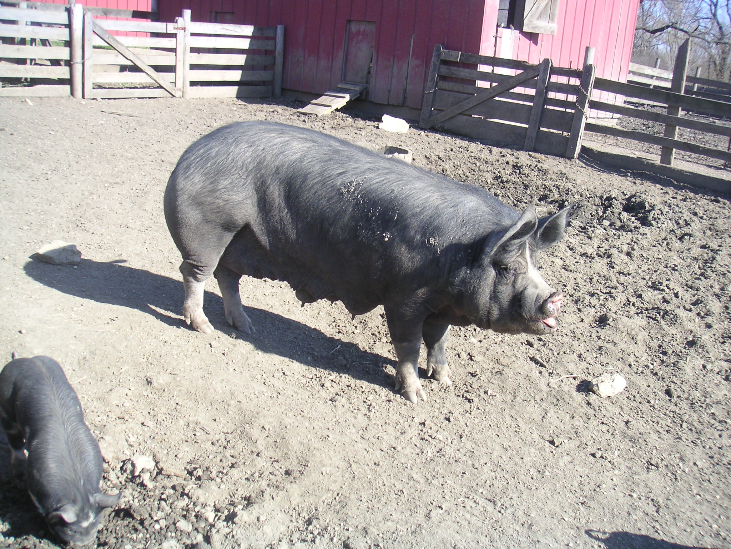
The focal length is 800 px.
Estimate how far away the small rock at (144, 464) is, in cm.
234.6
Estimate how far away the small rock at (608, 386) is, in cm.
313.3
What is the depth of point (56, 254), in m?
4.164
